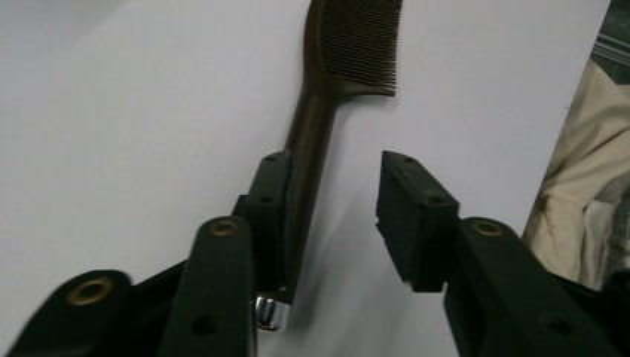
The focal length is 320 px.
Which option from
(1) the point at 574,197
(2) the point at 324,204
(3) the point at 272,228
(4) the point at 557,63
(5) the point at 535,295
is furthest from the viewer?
(1) the point at 574,197

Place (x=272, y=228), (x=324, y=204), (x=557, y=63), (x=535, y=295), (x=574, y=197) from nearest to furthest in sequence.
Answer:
1. (x=535, y=295)
2. (x=272, y=228)
3. (x=324, y=204)
4. (x=557, y=63)
5. (x=574, y=197)

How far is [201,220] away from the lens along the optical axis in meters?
0.141

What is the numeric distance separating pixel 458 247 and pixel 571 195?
19.9 cm

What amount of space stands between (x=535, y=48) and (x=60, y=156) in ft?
0.835

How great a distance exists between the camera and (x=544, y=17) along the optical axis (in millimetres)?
187

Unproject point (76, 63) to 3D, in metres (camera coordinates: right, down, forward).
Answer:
(-0.133, -0.064, 0.178)

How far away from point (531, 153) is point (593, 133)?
144 millimetres

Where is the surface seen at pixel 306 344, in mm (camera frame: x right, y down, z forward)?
(-3, 62, 121)

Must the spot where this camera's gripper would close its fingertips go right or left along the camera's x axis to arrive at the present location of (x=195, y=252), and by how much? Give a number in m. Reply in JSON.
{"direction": "left", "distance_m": 0.034}

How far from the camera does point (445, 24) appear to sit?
7.32 inches

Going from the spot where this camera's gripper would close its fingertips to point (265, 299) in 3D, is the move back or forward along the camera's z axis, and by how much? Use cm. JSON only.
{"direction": "back", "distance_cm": 2.0}

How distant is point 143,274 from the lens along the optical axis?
0.132 m

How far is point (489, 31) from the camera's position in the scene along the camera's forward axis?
0.183 meters

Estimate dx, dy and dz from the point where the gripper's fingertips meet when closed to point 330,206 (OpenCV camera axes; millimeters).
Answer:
(-3, 5, 29)

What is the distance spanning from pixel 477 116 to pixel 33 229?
21.2cm

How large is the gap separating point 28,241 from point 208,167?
81 mm

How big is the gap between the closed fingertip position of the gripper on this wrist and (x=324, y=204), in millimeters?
30

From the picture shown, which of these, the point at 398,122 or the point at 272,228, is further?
the point at 398,122

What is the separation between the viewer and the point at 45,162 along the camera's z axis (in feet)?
0.502

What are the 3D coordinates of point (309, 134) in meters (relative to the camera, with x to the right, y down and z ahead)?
(-0.002, -0.019, 0.139)

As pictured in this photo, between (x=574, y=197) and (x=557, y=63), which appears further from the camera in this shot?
(x=574, y=197)

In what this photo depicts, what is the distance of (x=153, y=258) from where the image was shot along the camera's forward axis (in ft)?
0.441

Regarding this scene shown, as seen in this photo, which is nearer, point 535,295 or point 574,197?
point 535,295

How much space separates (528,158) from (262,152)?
0.126 m

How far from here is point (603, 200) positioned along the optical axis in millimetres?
222

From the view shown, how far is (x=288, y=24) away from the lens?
18.7cm
